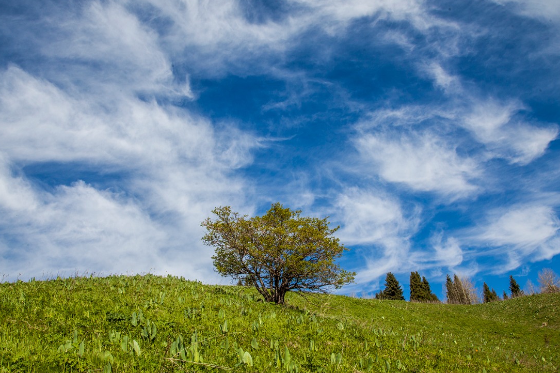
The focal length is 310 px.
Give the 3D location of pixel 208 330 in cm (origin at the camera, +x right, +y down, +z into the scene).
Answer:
(-183, 377, 766)

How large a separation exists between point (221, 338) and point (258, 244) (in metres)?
10.3

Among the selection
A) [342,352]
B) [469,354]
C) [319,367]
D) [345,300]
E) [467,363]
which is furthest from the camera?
[345,300]

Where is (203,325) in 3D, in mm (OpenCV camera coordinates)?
(-2070, 3813, 8070)

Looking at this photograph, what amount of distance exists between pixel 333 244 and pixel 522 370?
9.52 m

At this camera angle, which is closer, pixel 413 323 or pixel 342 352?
pixel 342 352

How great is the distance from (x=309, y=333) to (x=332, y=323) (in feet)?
9.26

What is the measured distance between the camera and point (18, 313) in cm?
730

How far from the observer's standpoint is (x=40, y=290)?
33.7ft

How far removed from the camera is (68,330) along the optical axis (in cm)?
659

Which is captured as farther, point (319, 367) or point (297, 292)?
point (297, 292)

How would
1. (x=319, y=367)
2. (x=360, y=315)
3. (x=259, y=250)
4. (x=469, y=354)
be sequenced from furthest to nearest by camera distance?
(x=360, y=315)
(x=259, y=250)
(x=469, y=354)
(x=319, y=367)

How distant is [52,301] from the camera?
8648 millimetres

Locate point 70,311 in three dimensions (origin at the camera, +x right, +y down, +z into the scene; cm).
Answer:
(-564, 341, 798)

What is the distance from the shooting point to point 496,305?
46.1 meters

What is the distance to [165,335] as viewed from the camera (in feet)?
22.6

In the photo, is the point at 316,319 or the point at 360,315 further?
the point at 360,315

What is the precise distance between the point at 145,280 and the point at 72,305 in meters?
7.65

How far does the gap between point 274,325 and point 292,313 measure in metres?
3.81

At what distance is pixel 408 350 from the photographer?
913cm

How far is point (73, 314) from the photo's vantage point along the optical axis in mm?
7790

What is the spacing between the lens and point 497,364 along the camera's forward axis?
988 cm

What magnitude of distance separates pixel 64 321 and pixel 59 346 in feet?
6.29
